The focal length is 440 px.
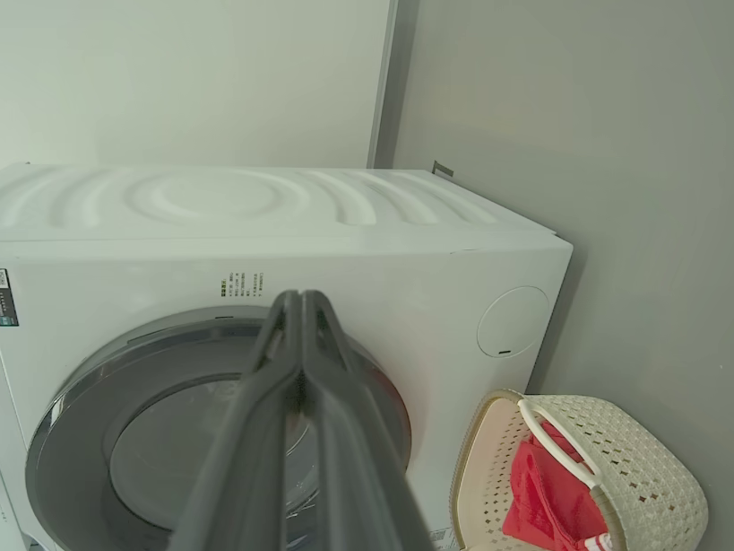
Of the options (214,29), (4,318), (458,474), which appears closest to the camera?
(4,318)

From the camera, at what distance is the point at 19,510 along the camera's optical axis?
497 mm

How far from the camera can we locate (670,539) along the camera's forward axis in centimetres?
39.3

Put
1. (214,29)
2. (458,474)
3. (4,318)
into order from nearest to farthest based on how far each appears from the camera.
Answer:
(4,318)
(458,474)
(214,29)

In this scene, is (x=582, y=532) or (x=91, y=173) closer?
(x=582, y=532)

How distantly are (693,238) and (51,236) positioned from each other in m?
0.64

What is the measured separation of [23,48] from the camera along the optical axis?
2.384 feet

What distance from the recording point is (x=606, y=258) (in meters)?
0.54

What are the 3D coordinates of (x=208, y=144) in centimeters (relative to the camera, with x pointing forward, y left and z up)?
(89.1, 32.8, 27.4)

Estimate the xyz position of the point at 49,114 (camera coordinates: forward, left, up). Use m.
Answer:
(0.778, 0.615, 0.319)

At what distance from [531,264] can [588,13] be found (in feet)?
1.04

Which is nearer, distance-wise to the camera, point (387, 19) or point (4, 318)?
point (4, 318)

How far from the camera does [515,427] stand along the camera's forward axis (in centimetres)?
53.2

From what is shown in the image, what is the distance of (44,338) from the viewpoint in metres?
0.41

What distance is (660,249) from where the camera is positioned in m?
0.48

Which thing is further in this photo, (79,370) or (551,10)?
(551,10)

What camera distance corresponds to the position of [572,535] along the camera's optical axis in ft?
1.49

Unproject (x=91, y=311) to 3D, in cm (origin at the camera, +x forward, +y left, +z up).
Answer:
(40.9, 28.0, -3.6)

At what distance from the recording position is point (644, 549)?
38.0 cm

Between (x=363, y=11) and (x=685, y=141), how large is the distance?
645 millimetres

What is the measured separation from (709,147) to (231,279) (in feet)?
1.47

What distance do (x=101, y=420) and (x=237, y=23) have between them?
0.75 meters

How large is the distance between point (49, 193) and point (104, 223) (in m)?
0.17
